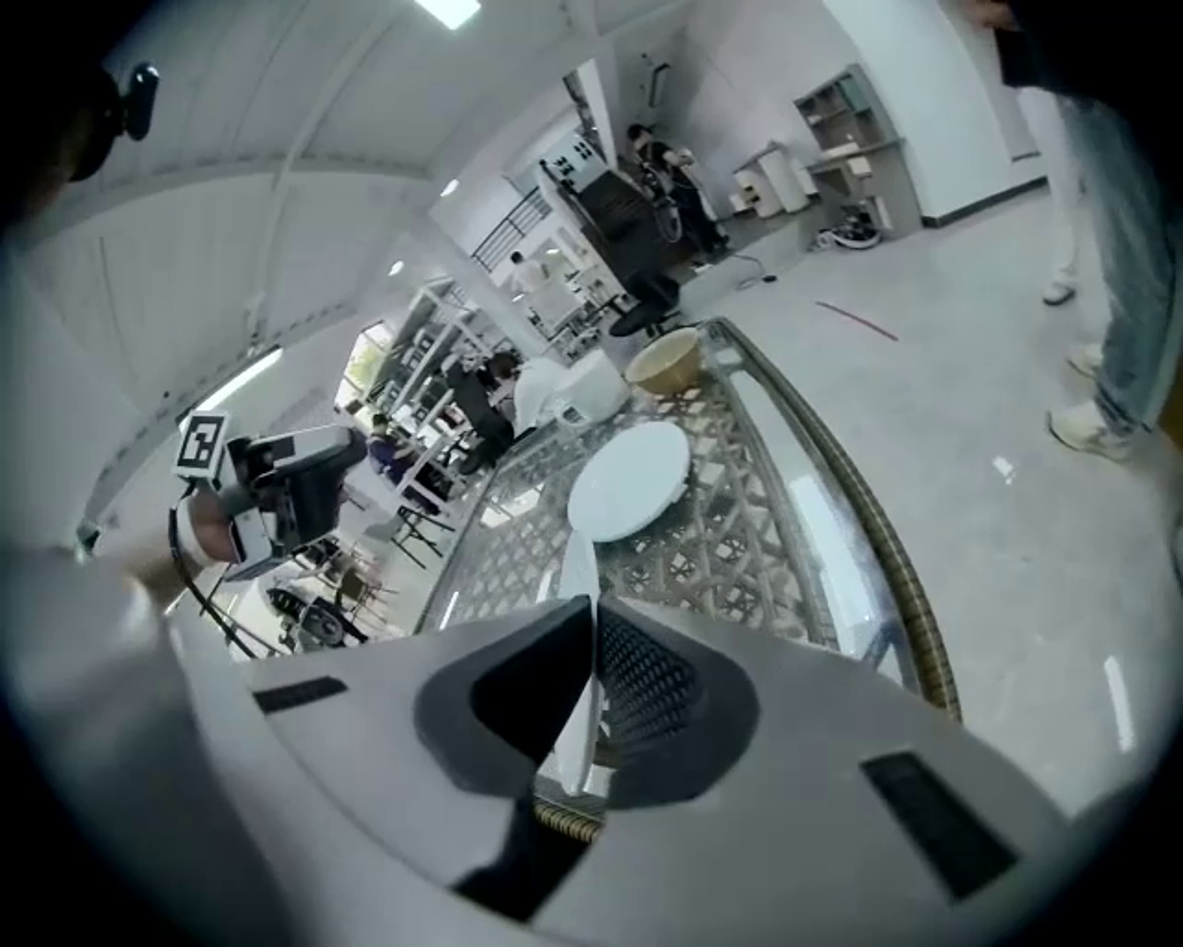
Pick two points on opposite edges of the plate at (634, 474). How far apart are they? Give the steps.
Physical size ~ 15.3 cm
Opposite edges: (576, 531), (682, 433)
Size in pixels = sqrt((682 - 576)**2 + (531 - 433)**2) = 144 px
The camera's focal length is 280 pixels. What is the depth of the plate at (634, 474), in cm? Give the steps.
Distance = focal length * physical size / size in pixels = 280 * 15.3 / 144 = 29.8 cm
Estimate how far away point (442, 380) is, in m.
2.819
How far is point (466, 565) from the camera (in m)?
0.467
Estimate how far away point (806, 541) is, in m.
0.157
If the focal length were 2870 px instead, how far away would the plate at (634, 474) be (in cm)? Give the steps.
Distance = focal length * physical size / size in pixels = 2870 * 15.3 / 144 = 304.9 cm
